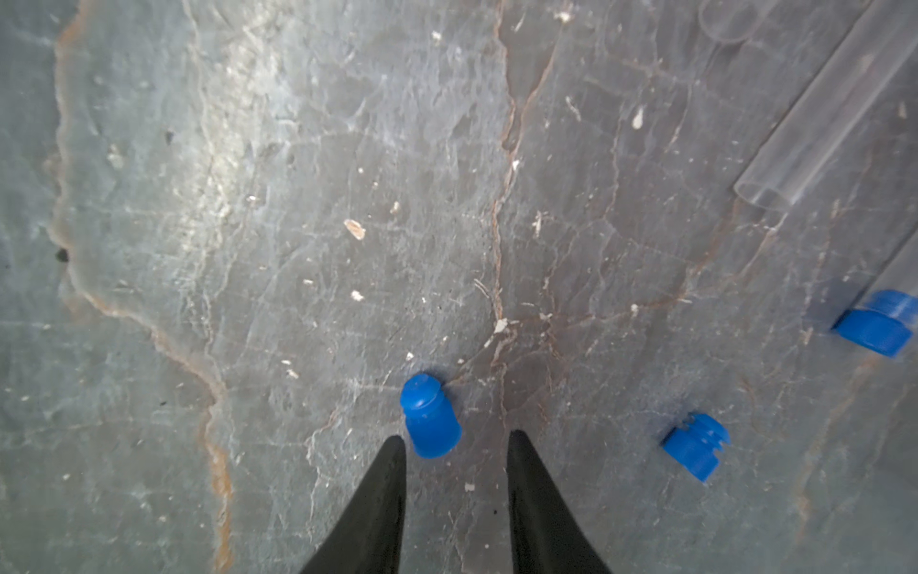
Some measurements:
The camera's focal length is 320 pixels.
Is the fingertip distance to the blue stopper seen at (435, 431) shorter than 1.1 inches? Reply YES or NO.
YES
